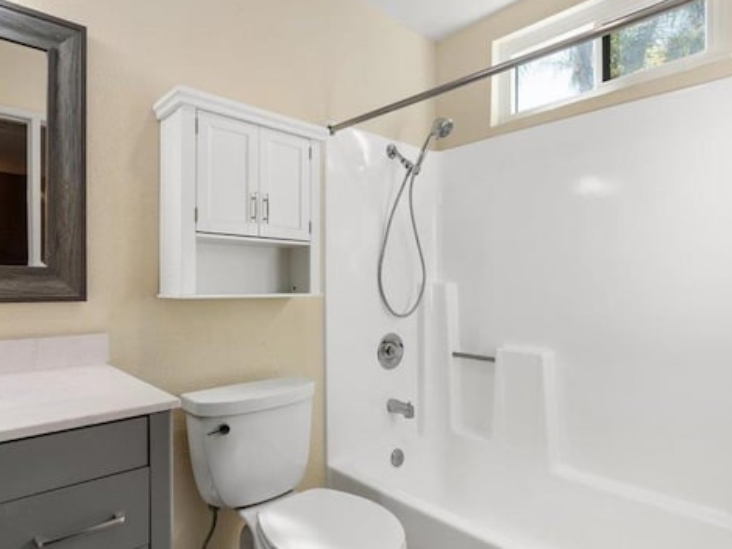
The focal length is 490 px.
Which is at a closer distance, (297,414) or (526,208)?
(297,414)

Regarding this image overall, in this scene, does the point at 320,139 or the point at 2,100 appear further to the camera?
the point at 320,139

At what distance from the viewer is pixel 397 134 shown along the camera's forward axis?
2509mm

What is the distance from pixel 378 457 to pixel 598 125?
5.59ft

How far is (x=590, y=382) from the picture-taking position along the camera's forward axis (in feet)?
6.87

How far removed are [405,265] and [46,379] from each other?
1.64m

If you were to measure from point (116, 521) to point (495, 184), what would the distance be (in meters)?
2.09

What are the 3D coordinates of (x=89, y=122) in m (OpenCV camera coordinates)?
(-0.86, -0.47, 1.44)

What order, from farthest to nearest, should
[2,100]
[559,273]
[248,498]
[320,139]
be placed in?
[559,273] > [320,139] > [248,498] > [2,100]

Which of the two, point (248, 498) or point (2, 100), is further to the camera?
point (248, 498)

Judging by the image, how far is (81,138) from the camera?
140 cm

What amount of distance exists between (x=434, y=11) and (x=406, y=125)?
1.80 feet

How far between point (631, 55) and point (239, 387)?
213 centimetres

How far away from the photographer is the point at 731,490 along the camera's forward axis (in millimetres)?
1769

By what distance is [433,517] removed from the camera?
167cm

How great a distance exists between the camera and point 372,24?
2388 mm

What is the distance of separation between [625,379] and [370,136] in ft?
4.86

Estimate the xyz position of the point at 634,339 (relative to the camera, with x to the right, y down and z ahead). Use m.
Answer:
(1.03, 0.25, 2.00)

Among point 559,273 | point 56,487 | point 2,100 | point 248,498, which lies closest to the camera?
point 56,487

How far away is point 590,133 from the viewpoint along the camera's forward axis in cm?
214

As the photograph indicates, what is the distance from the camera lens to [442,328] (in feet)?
8.31

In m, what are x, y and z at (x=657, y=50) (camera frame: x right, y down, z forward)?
(1.18, -0.92, 2.15)

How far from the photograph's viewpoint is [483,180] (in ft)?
8.10
